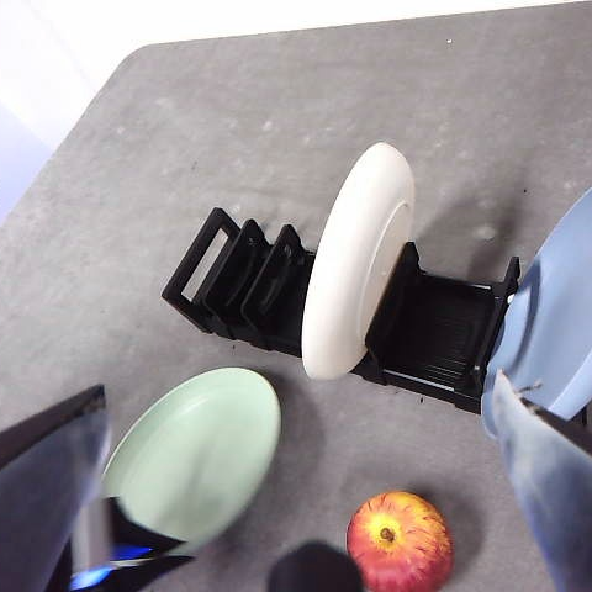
**Given the gripper's current pointing direction, how far ahead of the fingertips is the green plate at (189, 465) in inches? Tell me briefly.**
That'd be 13.1 inches.

**Given the gripper's current pointing direction, how far ahead of the fingertips is the apple at (400, 543) in inches? Tell me briefly.**
That'd be 6.9 inches.

**Is the apple at (400, 543) left or right of the robot hand? Tell me briefly.**
Right, judging by the image.

**what in-plane offset gets the end effector aligned with the green plate at (189, 465) in the wrist cam view
I need it in inches. Tell me briefly.**
Move the gripper 4.5 inches left and 11.1 inches down.

